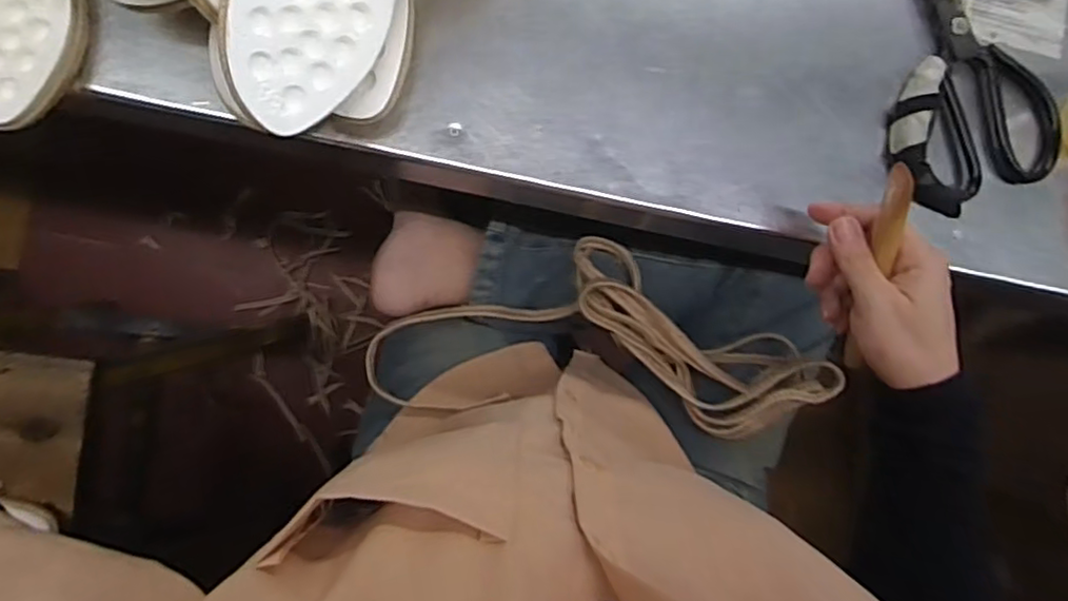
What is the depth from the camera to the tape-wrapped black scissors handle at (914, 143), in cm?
45.0
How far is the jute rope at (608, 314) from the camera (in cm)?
57.0
